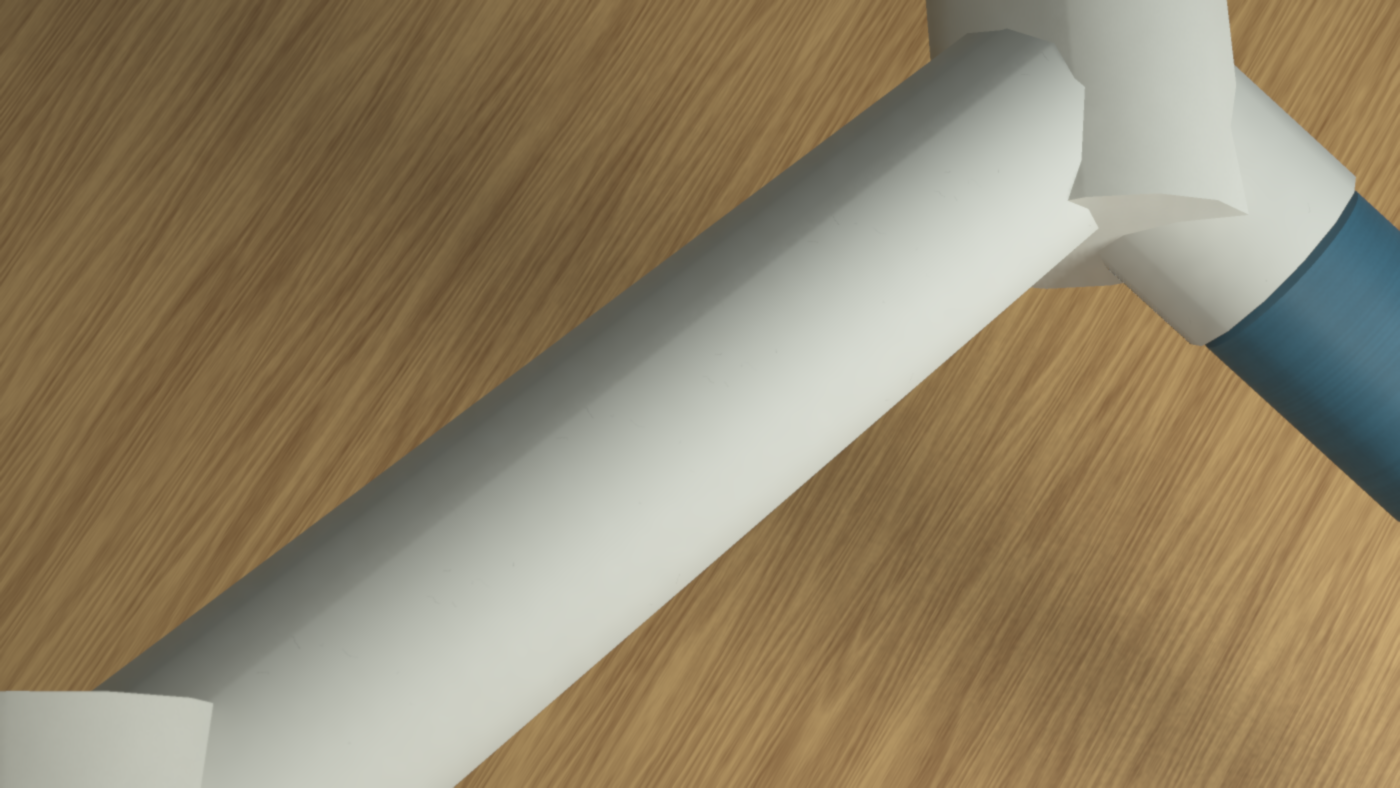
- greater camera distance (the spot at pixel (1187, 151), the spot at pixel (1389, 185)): spot at pixel (1389, 185)
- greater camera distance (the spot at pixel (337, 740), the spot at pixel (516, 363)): spot at pixel (516, 363)
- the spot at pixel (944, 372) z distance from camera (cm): 92
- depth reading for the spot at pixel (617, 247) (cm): 93
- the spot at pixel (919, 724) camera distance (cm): 88
